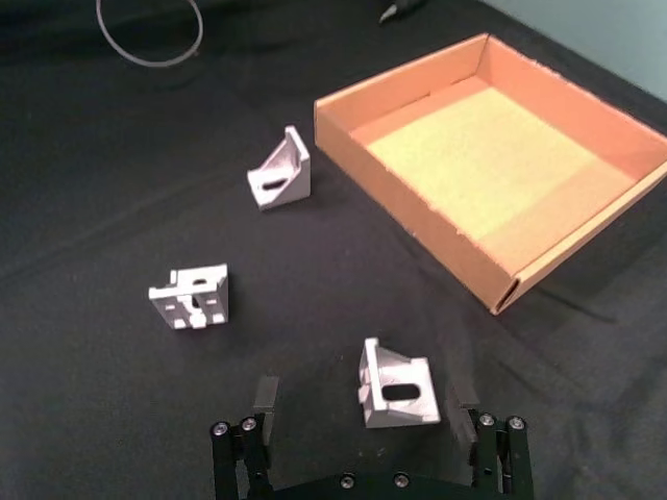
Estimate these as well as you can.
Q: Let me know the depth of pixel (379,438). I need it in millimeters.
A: Depth: 218 millimetres.
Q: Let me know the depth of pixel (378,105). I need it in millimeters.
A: Depth: 358 millimetres.
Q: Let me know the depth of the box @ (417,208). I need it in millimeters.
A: Depth: 274 millimetres.
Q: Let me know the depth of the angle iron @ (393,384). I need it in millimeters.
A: Depth: 222 millimetres.
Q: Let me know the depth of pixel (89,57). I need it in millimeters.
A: Depth: 406 millimetres.
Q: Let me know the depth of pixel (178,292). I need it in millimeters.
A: Depth: 216 millimetres.
